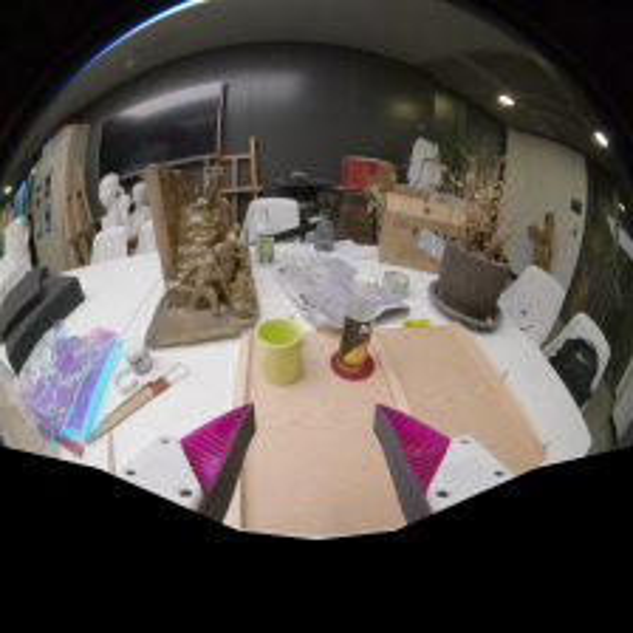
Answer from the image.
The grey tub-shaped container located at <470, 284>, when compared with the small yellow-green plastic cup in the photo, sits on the right.
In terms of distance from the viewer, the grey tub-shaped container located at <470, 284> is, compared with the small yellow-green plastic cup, farther.
